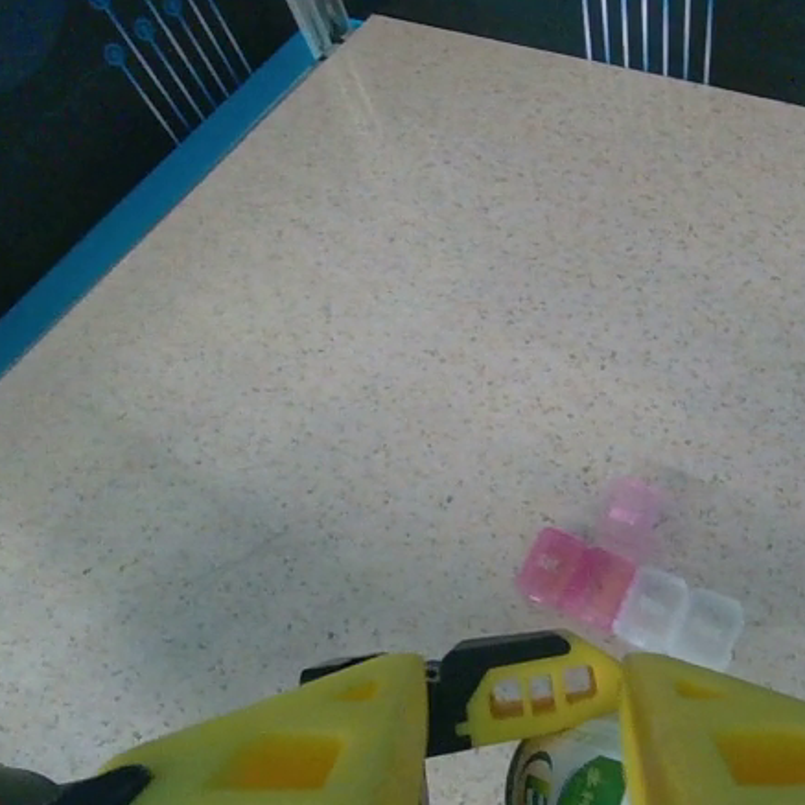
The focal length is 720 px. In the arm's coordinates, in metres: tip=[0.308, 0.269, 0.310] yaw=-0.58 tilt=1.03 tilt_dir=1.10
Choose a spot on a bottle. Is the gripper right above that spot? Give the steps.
Bottle: at (575, 804)
Spot straight below the gripper: (596, 777)
Error right in the picture ≈ -0.006 m
Error up in the picture ≈ -0.006 m
Picture right, in the arm's axes = (cos(yaw), sin(yaw)) = (cos(-0.58), sin(-0.58)) = (0.836, -0.548)
Picture up, in the arm's axes = (-sin(yaw), cos(yaw)) = (0.548, 0.836)
Move = error right × picture right + error up × picture up = -0.006 × (0.836, -0.548) + (-0.006) × (0.548, 0.836) = (-0.008, -0.002) m
New position = tip + move = (0.308, 0.269) + (-0.008, -0.002) = (0.300, 0.267) m
Length of the move = √((-0.008)² + (-0.002)²) = 0.008 m
Lined up (within 0.02 m)? 0.008 < 0.02, so yes
